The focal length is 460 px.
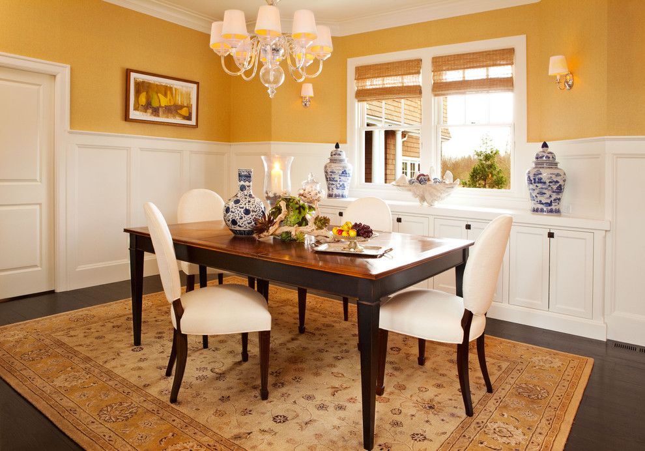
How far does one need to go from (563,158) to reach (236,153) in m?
3.70

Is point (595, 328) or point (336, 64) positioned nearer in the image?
point (595, 328)

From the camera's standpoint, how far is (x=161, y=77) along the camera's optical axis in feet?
16.4

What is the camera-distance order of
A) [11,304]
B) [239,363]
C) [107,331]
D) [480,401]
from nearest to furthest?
[480,401] < [239,363] < [107,331] < [11,304]

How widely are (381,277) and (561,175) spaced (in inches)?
95.2

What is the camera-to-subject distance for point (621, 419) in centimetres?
218

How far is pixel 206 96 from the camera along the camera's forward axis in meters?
5.52

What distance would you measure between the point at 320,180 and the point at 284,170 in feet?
8.92

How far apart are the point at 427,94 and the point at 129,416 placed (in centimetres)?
397

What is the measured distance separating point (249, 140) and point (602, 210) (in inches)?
151

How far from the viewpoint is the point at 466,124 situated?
4566 mm

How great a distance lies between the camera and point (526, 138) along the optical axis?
4.15 metres

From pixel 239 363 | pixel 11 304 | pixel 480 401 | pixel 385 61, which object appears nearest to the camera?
pixel 480 401

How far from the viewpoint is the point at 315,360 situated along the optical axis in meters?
2.85

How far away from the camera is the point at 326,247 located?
2344 mm

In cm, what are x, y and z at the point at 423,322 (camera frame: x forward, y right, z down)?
(220, 48, 47)

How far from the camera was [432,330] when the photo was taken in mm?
2178

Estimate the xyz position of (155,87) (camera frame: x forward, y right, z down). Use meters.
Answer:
(4.95, -1.81, -1.49)

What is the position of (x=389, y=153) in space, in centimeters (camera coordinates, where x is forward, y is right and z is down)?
(512, 76, -81)

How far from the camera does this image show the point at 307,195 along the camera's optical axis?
2625mm

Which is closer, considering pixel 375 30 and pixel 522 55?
pixel 522 55

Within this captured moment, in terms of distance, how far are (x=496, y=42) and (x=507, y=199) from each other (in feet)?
4.80

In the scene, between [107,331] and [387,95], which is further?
[387,95]
